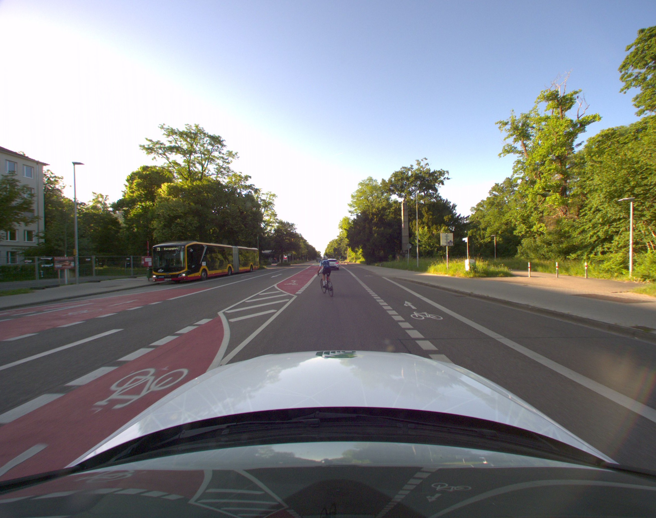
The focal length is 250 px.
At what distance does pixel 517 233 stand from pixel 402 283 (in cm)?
3072

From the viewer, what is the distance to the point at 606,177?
16.0m

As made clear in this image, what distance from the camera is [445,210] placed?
43.9m

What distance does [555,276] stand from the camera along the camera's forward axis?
628 inches

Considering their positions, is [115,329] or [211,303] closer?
[115,329]

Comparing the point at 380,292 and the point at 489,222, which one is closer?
the point at 380,292

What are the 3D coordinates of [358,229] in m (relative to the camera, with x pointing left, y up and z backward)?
(-4.90, 5.23, -46.86)

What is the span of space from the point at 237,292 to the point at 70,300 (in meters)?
7.79

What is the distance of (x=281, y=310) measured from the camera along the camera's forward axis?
7303mm

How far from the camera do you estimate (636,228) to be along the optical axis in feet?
50.8

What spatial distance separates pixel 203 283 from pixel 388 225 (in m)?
38.4

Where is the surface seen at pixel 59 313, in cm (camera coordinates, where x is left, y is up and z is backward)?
(901, -182, -808)

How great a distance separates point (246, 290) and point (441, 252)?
3497 cm

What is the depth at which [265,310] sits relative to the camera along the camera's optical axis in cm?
744

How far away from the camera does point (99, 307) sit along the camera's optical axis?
29.2 feet

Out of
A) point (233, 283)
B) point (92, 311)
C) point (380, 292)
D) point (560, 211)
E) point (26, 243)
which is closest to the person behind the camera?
point (92, 311)

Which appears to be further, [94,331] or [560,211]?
[560,211]

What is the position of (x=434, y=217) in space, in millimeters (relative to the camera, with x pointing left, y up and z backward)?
(-17485, 6861, -42271)

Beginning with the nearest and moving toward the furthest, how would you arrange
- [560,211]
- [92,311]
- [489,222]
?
[92,311], [560,211], [489,222]

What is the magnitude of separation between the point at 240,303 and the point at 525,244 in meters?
40.0

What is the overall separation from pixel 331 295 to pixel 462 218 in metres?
41.9

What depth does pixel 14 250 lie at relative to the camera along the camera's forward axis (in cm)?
3529

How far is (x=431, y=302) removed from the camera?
8.62m
